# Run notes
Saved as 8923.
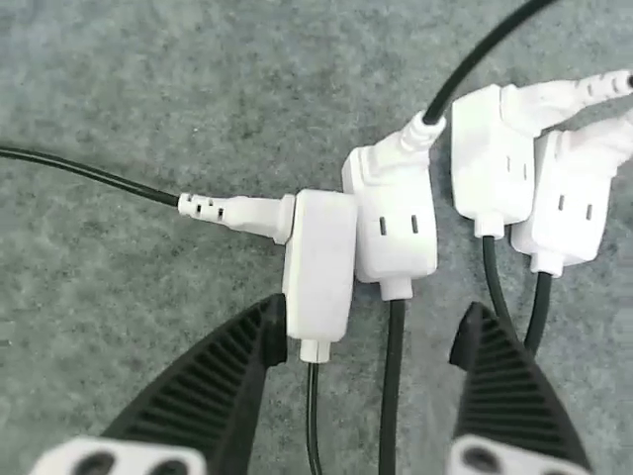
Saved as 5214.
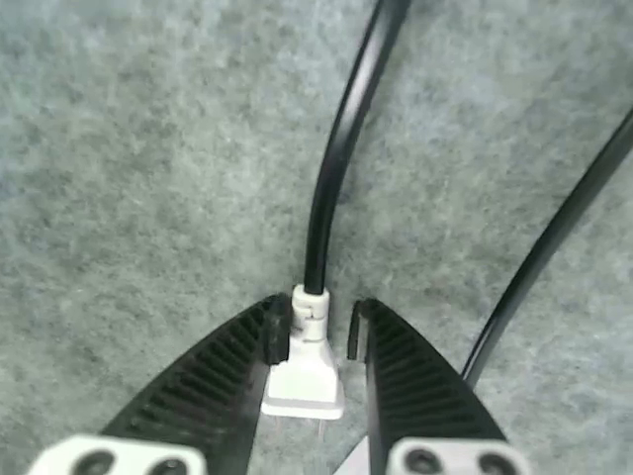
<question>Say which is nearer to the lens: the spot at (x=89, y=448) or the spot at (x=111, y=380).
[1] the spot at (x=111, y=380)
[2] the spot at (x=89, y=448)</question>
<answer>2</answer>
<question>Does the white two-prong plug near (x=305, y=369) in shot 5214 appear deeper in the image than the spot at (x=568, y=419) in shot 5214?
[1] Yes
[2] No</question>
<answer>2</answer>
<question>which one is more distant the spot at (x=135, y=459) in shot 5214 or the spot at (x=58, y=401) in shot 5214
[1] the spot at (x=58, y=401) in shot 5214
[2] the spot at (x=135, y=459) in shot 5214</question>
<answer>1</answer>
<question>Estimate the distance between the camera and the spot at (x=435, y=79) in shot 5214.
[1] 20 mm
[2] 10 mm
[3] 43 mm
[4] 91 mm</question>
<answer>4</answer>
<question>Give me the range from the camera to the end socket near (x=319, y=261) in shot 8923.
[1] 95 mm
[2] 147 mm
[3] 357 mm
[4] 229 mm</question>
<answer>2</answer>
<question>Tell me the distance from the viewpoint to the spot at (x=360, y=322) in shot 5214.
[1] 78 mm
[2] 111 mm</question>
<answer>2</answer>
